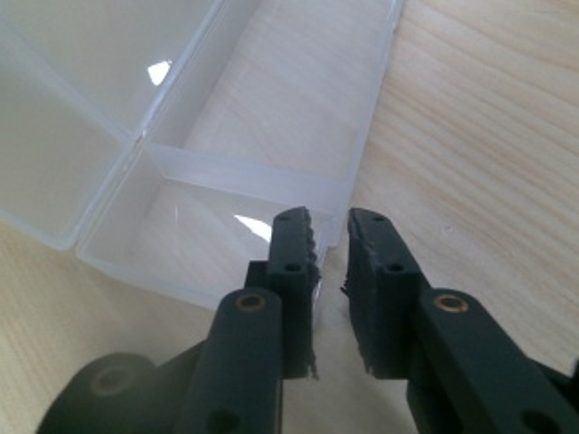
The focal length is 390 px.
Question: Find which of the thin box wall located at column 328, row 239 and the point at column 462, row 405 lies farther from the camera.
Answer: thin box wall located at column 328, row 239

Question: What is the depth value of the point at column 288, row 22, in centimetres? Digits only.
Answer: 18.5

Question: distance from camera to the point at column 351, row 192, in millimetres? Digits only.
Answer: 129

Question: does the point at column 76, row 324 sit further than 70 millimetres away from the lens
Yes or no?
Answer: yes

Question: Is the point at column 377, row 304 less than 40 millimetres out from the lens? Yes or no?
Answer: no

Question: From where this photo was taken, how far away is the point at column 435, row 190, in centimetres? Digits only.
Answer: 13.5

